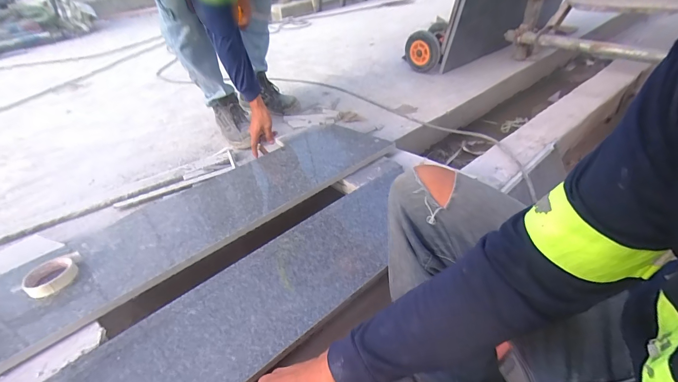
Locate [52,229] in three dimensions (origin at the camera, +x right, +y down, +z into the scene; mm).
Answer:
(-789, 105, 904)

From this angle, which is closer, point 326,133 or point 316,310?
point 316,310

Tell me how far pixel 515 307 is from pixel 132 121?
165.1 cm

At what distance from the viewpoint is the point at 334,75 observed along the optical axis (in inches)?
64.88

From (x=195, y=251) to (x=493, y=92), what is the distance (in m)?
1.42

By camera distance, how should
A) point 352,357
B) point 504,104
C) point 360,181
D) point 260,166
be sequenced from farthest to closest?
point 504,104 → point 260,166 → point 360,181 → point 352,357

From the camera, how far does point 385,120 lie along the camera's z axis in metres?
1.29

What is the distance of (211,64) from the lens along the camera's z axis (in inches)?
42.24

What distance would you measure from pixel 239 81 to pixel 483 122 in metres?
1.06

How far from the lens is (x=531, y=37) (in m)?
1.57

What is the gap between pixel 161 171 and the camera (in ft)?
3.54

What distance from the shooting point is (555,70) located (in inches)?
71.91

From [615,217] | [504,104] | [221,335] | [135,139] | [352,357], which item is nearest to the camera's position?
[615,217]

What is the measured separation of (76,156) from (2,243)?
456mm

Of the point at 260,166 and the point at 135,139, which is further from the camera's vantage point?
the point at 135,139

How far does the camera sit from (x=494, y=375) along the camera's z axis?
50.0 cm

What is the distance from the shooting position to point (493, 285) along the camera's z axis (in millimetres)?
338

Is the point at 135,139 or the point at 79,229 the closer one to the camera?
the point at 79,229

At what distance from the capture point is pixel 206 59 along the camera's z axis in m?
1.05

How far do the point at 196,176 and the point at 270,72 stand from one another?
861 mm

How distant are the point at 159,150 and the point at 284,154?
0.56m

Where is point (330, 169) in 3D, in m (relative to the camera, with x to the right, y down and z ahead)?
(-0.024, -0.058, 0.869)

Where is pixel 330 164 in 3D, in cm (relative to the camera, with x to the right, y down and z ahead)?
(-2.4, -7.1, 88.9)
